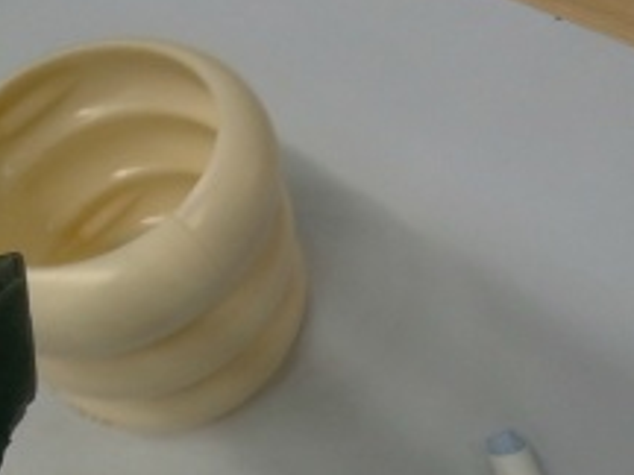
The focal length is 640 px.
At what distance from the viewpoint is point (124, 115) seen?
214mm

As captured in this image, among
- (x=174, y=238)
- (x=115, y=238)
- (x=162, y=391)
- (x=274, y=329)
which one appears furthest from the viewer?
(x=115, y=238)

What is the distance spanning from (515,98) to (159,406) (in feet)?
0.67

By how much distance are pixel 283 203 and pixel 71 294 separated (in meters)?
0.07

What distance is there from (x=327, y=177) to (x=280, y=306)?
0.09m

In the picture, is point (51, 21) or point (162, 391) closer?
point (162, 391)

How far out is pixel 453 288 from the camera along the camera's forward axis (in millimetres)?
242

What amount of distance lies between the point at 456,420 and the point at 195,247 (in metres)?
0.12

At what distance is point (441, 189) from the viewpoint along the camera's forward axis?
26.8 centimetres

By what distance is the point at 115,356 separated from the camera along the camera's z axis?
6.39 inches

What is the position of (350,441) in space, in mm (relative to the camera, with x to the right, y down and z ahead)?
(11, 68, 214)

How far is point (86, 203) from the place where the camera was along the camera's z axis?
0.23 m

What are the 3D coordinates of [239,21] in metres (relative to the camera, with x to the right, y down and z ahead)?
(-0.042, -0.116, 0.342)

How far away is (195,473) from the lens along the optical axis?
213 mm

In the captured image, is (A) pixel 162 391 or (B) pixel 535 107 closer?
(A) pixel 162 391

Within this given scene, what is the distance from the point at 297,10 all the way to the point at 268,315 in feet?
0.68

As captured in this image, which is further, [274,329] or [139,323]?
[274,329]

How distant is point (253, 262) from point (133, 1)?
25.6 cm

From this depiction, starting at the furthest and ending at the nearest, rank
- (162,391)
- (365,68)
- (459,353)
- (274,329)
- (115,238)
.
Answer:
(365,68)
(115,238)
(459,353)
(274,329)
(162,391)

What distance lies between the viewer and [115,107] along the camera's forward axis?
21.1 centimetres

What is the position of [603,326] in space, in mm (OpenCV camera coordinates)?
(100, 31, 228)

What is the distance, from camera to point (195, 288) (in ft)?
0.51

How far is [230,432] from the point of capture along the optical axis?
21.9 cm
